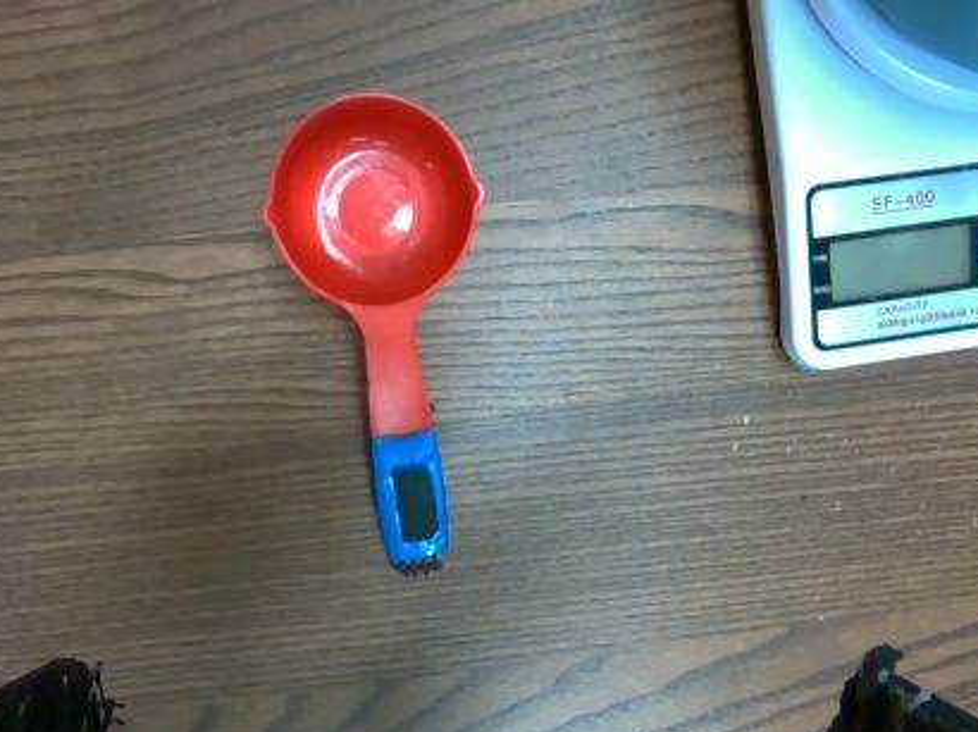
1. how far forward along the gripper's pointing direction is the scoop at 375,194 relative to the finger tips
Estimated 0.197 m.
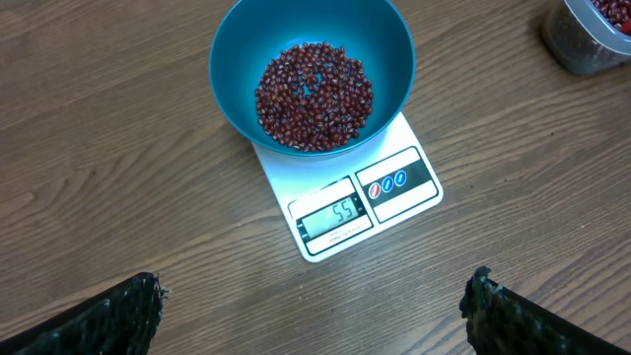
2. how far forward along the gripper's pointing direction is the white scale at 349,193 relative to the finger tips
Estimated 0.205 m.
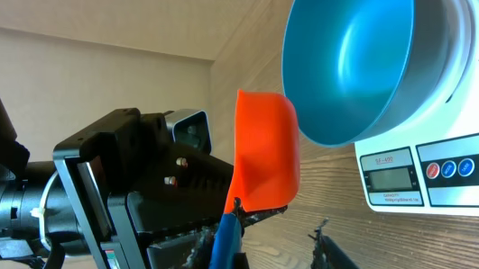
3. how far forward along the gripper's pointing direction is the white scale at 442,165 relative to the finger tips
Estimated 0.143 m.
